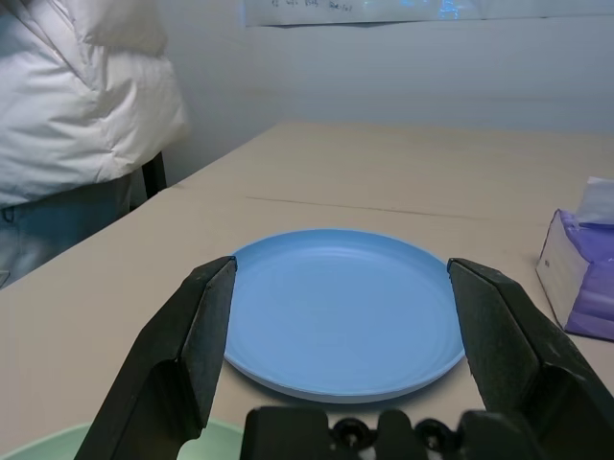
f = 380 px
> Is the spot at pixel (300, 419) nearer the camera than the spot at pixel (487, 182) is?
yes
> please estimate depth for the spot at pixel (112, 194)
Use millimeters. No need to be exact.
619 mm
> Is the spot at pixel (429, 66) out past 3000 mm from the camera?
no
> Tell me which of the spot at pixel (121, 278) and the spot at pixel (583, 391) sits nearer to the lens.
the spot at pixel (583, 391)
